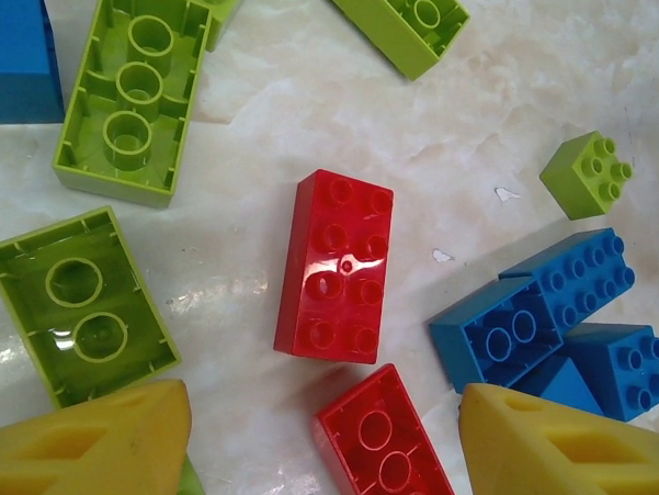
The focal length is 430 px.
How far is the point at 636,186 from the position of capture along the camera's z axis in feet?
0.858

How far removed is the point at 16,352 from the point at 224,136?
94 mm

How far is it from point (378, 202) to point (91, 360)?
0.103m

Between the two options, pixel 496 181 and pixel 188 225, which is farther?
pixel 496 181

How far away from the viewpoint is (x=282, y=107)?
0.168 metres

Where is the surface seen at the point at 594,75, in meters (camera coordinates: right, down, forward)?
(0.159, -0.103, 0.258)

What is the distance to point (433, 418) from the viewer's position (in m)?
0.178

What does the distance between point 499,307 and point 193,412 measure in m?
0.124

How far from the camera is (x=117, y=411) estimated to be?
2.95 inches

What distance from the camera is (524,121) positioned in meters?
0.226

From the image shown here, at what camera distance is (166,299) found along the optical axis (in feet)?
0.461

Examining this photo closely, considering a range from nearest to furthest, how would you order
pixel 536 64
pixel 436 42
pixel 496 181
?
1. pixel 436 42
2. pixel 496 181
3. pixel 536 64

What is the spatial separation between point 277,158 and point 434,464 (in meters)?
0.123

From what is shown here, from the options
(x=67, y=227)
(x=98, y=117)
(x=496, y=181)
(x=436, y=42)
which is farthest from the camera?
(x=496, y=181)

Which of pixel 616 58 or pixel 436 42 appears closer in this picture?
pixel 436 42

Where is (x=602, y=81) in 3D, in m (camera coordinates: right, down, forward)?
(0.165, -0.100, 0.261)

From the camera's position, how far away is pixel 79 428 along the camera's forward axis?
0.070 metres

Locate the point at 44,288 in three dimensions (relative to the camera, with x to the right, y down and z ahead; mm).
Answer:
(-76, 11, 112)

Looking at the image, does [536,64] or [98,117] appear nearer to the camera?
[98,117]

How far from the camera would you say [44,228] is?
0.108m

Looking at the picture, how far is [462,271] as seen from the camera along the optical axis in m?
0.195

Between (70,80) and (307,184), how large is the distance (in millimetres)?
84
